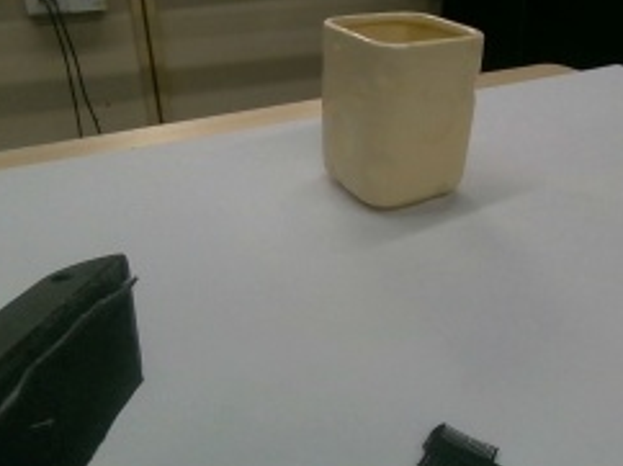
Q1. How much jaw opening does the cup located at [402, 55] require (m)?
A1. ~0.096 m

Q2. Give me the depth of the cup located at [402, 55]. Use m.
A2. ~0.309 m

